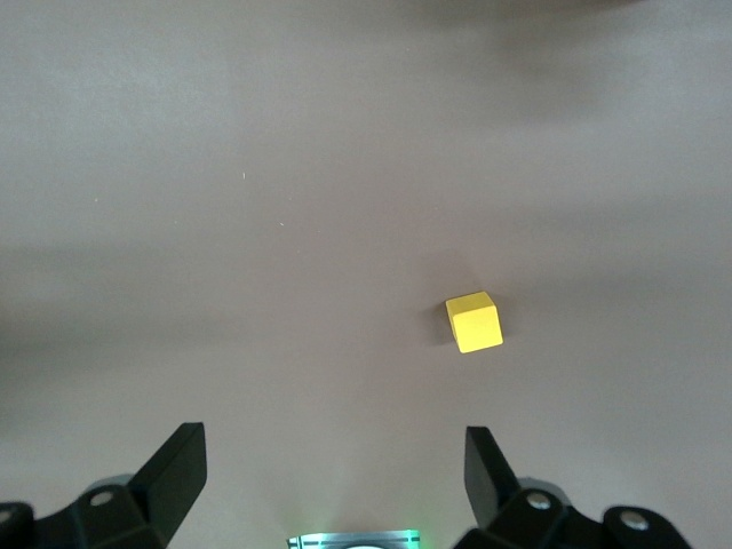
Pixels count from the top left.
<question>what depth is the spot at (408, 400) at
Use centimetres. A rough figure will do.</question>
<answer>Approx. 58 centimetres</answer>
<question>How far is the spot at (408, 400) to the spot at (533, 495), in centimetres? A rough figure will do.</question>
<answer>Approx. 49 centimetres</answer>
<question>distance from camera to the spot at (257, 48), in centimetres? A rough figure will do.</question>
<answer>Approx. 45 centimetres</answer>
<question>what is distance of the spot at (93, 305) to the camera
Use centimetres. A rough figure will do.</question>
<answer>Approx. 54 centimetres</answer>
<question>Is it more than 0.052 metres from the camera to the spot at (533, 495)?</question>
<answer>Yes</answer>
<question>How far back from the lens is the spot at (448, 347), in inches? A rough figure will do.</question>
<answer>Approx. 22 inches</answer>
